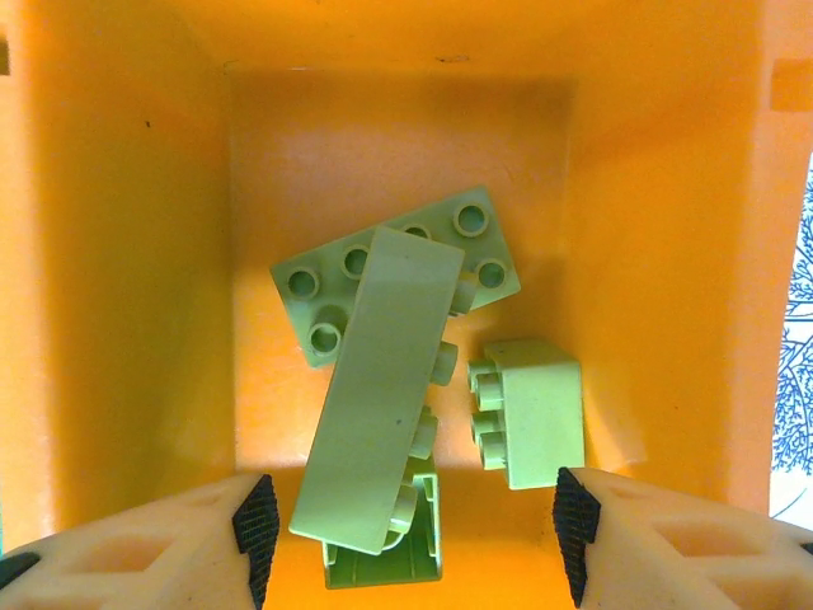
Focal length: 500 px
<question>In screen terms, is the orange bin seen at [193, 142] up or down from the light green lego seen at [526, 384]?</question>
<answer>up</answer>
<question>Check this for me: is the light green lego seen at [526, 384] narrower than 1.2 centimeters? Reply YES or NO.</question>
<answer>NO</answer>
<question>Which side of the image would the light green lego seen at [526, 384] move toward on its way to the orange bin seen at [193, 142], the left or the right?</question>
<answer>left</answer>
